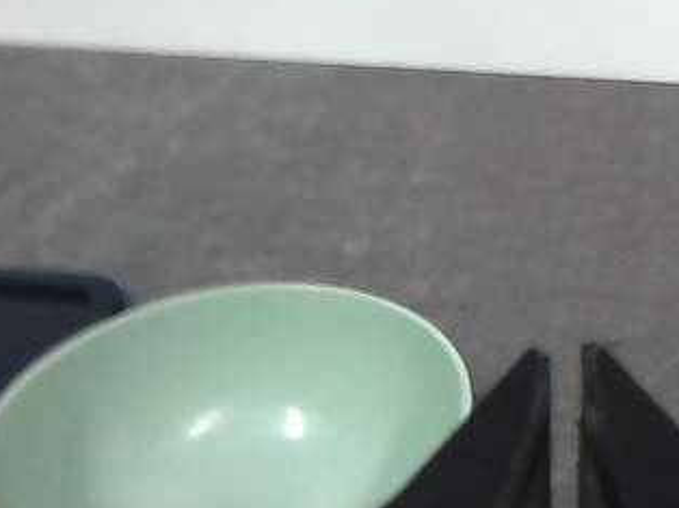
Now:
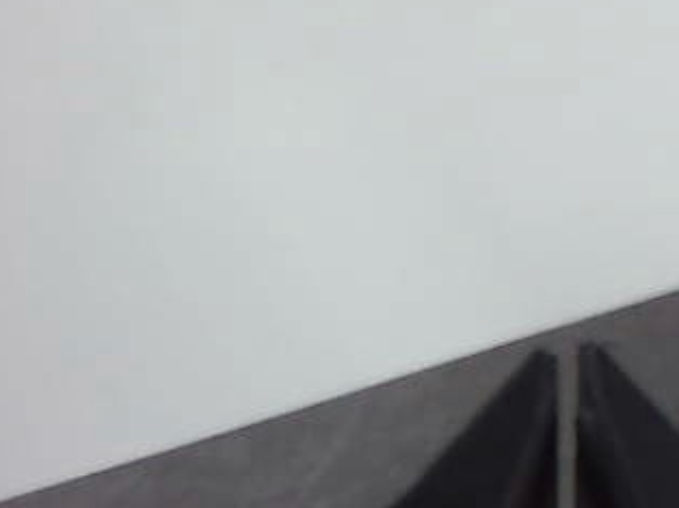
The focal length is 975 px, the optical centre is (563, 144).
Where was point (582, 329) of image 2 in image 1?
[487, 80]
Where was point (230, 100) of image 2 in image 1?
out of view
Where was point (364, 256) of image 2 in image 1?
out of view
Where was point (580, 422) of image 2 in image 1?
on the gripper
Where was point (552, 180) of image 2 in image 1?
out of view
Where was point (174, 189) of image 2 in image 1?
out of view
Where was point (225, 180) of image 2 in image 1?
out of view
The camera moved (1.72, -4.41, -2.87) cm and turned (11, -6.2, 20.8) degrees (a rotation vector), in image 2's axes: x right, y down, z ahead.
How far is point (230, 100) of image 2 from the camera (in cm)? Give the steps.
In image 1: out of view, so can't triangulate
Depth by eye ≈ 74.0 cm
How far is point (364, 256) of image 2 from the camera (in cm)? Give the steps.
In image 1: out of view, so can't triangulate
Depth by eye ≈ 77.0 cm
